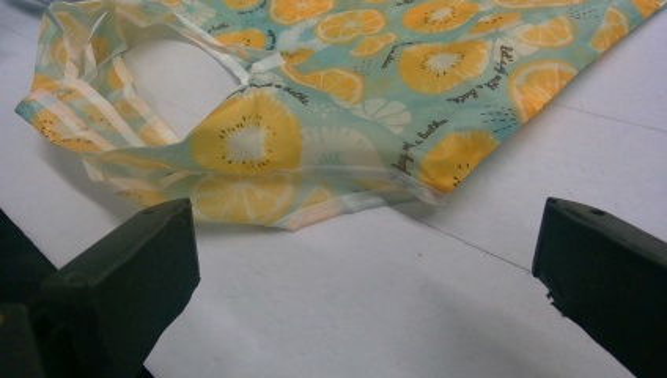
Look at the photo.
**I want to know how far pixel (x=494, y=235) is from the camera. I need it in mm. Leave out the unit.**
140

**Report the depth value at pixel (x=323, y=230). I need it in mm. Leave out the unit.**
153

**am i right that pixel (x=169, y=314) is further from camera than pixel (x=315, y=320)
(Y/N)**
N

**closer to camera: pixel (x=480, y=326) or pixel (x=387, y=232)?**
pixel (x=480, y=326)

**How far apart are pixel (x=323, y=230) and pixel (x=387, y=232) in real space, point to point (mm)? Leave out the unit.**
28

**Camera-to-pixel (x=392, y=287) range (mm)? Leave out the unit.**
134

